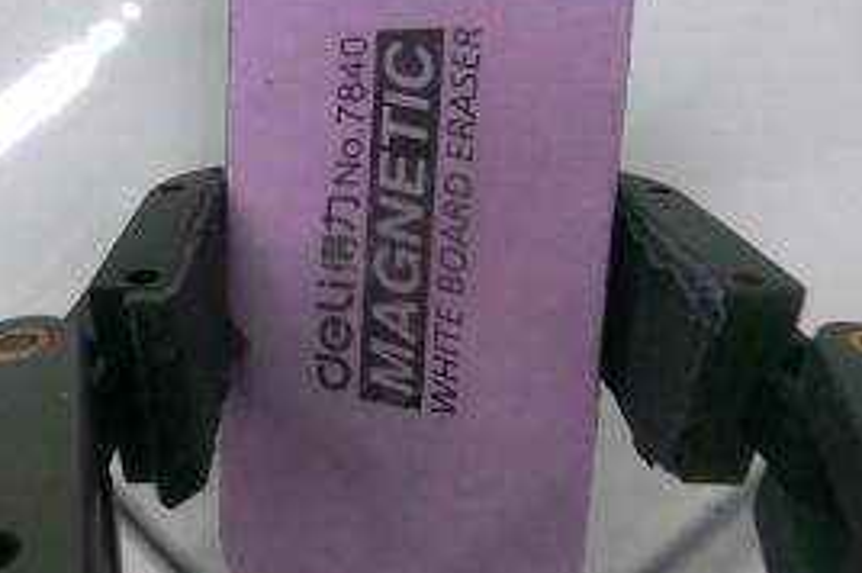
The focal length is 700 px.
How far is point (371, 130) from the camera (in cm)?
9.3
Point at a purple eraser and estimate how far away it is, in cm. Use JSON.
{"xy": [432, 17], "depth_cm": 9.0}
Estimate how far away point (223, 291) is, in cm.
10.0
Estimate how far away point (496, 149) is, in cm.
8.9
